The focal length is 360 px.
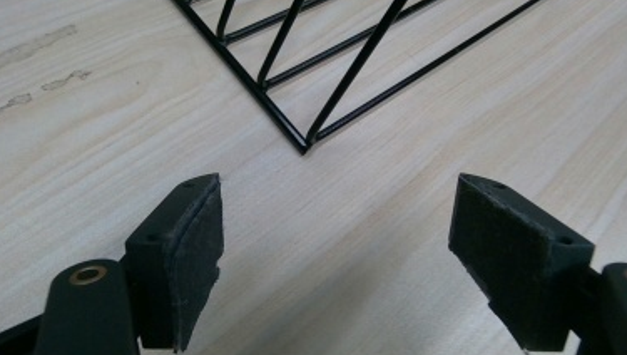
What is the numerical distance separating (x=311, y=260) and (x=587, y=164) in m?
0.135

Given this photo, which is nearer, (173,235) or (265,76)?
(173,235)

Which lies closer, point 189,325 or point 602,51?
point 189,325

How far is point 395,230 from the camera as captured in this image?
0.140 meters

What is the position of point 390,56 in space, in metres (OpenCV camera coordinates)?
(0.038, -0.060, 0.179)

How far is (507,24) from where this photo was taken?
0.661ft

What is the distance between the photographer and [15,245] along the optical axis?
0.385 ft

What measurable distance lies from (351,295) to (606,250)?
4.23 inches

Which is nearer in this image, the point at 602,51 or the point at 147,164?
the point at 147,164

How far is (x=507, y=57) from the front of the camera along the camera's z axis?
0.190 meters

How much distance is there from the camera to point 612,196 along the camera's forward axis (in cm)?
16.0

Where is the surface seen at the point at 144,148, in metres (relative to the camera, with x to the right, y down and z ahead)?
(-0.065, -0.011, 0.139)

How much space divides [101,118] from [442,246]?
0.142m

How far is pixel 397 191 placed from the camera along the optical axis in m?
0.147

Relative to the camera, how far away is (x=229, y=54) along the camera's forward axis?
0.525 ft

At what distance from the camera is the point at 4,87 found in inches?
5.53

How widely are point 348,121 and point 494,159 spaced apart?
66mm
